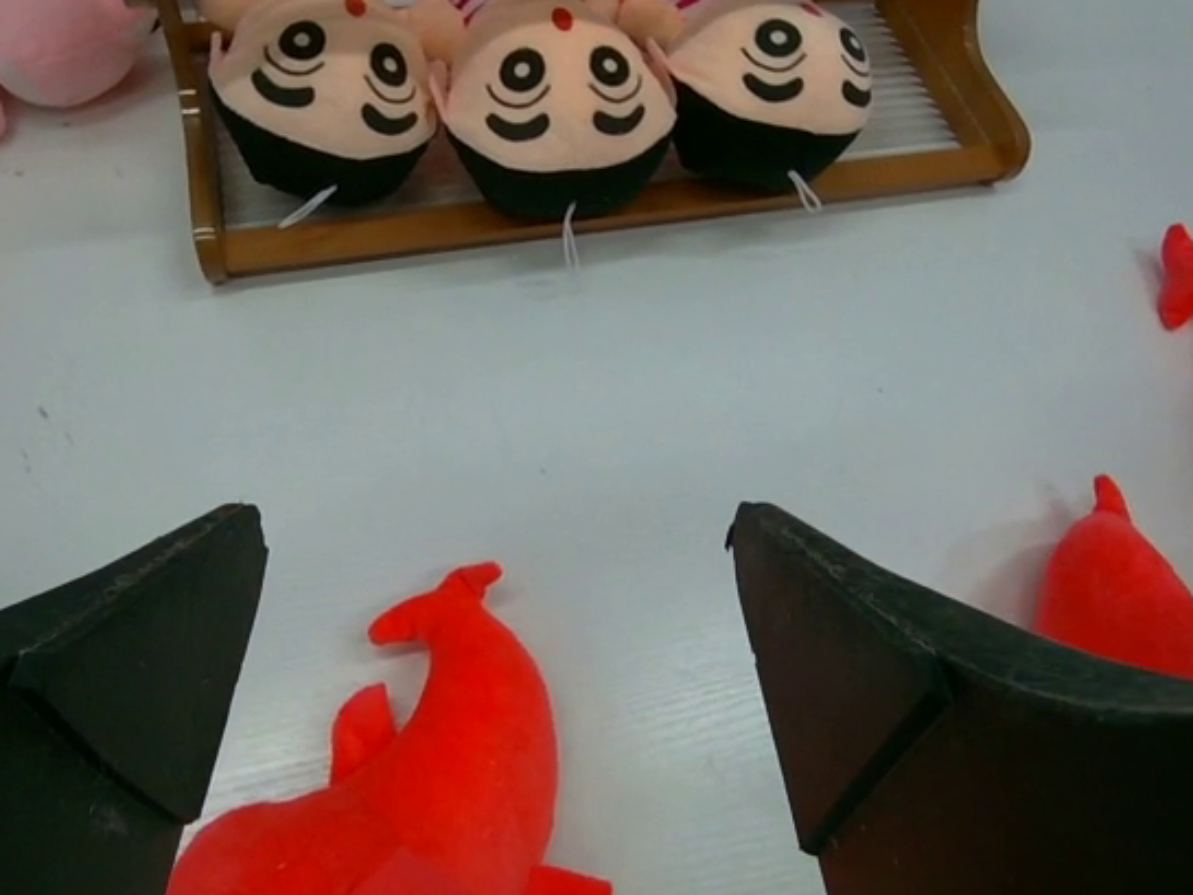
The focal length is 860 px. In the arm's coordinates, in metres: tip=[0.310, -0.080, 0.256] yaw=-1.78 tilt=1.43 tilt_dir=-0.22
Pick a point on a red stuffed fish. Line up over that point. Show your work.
Red stuffed fish: at (425, 837)
Going straight down, the gripper lands at: (474, 733)
Gap right in the image: about -0.015 m
Gap up in the image: about -0.035 m
Image right, in the arm's axes = (cos(yaw), sin(yaw)) = (cos(-1.78), sin(-1.78)) = (-0.208, -0.978)
Image up, in the arm's axes = (-sin(yaw), cos(yaw)) = (0.978, -0.208)
Move = gap right * image right + gap up * image up = -0.015 * (-0.208, -0.978) + (-0.035) * (0.978, -0.208) = (-0.031, 0.022) m
New position = tip + move = (0.310, -0.080) + (-0.031, 0.022) = (0.279, -0.058) m
Length of the move = sqrt((-0.031)^2 + 0.022^2) = 0.038 m
Lined up before the move (within 0.02 m)? 0.038 >= 0.02, so no
